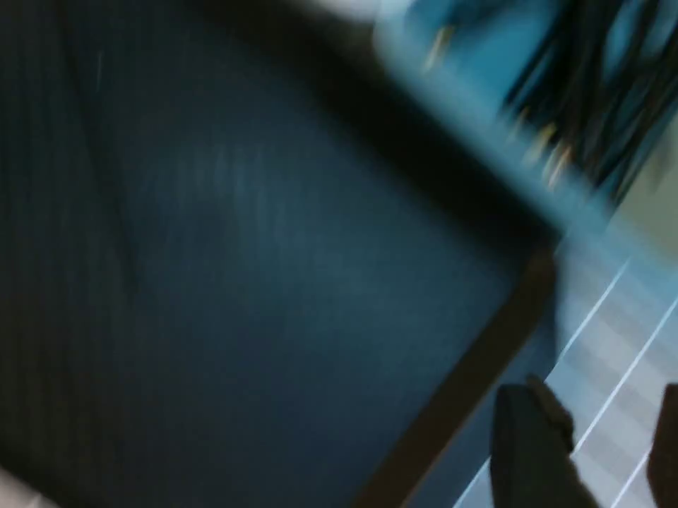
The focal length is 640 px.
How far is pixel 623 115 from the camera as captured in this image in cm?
41.4

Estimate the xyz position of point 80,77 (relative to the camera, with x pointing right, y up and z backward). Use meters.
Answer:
(-0.134, 0.092, -0.342)

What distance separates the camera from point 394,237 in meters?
0.381

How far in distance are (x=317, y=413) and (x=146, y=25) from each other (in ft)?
0.761

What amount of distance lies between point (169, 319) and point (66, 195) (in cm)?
8.2

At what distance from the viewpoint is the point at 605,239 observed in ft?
1.080

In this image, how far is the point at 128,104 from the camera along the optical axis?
0.347 meters

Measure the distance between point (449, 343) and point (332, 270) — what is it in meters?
0.085

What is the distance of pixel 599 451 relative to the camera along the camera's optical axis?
0.410 meters

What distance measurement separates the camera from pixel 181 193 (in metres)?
0.350

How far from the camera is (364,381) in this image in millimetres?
368

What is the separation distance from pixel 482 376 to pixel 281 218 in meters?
0.148

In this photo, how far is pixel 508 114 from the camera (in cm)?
39.7

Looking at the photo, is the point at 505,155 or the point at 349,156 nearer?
the point at 505,155

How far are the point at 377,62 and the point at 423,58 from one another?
7.9 centimetres

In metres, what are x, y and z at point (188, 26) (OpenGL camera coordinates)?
(-0.082, 0.125, -0.360)

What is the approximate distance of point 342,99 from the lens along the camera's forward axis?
0.379 meters

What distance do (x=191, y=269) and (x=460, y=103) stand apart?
0.541 ft

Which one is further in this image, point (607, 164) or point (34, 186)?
point (607, 164)

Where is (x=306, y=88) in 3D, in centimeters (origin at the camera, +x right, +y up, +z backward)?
(-1.8, 9.6, -37.4)
